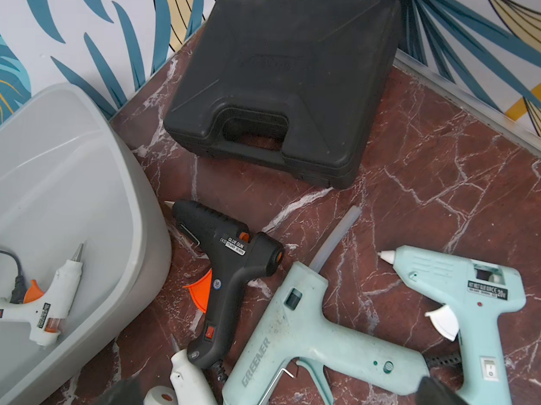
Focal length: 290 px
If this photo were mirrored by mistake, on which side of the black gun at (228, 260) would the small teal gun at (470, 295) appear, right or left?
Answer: left
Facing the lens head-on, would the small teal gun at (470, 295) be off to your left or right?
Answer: left
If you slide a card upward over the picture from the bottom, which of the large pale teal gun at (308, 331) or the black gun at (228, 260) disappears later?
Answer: the black gun
